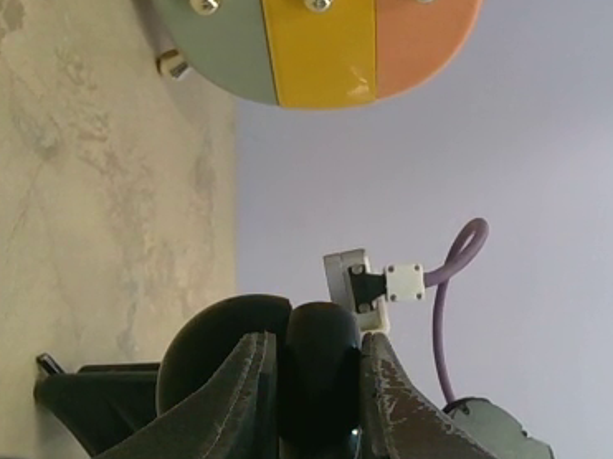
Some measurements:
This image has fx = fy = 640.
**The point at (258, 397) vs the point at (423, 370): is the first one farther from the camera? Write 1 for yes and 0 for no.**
0

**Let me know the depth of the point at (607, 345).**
about 78.2 cm

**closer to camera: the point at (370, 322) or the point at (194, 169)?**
the point at (370, 322)

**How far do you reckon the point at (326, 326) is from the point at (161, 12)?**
about 39.1 cm

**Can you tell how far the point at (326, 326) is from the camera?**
about 13.6 cm

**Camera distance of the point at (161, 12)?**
about 46.9 cm

